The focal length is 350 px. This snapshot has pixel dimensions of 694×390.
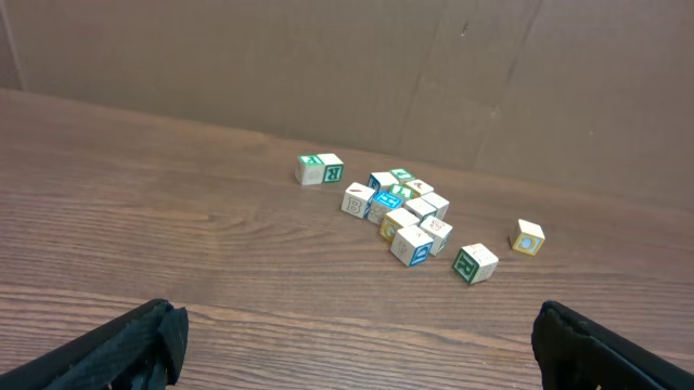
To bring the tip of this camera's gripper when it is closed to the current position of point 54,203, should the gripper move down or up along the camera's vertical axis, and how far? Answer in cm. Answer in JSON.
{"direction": "up", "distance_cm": 2.6}

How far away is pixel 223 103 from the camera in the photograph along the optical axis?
59.0cm

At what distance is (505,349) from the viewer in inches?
12.08

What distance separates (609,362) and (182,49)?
24.60 inches

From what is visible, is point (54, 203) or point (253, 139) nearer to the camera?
point (54, 203)

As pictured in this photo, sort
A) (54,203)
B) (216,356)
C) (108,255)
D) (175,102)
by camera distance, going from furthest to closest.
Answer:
1. (175,102)
2. (54,203)
3. (108,255)
4. (216,356)

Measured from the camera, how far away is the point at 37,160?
402 mm

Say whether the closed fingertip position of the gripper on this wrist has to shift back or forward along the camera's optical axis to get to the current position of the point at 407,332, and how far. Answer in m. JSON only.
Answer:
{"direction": "forward", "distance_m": 0.207}

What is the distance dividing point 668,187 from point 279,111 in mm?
784

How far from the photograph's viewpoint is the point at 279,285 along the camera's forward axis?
0.317 metres

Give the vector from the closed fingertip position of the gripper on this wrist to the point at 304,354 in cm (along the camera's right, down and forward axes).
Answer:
(-3.2, 8.6, 16.8)

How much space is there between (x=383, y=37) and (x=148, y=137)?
378 millimetres

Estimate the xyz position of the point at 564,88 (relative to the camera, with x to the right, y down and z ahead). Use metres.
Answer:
(0.363, -0.181, 0.586)

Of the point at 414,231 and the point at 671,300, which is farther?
the point at 671,300

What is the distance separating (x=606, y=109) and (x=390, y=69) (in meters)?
0.391

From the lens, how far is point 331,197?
463 mm

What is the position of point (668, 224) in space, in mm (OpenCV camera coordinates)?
(564, 51, 614)

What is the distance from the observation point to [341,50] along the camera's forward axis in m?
0.546

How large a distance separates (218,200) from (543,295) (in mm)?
377

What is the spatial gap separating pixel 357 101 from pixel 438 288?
1.153 feet

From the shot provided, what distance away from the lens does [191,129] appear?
1.806 feet

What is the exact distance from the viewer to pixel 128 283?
285 mm

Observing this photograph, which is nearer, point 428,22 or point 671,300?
point 671,300

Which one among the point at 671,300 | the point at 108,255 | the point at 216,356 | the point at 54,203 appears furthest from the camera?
the point at 671,300

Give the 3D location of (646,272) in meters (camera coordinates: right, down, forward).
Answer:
(0.398, 0.102, 0.464)

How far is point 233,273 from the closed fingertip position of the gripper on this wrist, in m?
0.247

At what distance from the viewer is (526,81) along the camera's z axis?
1.895ft
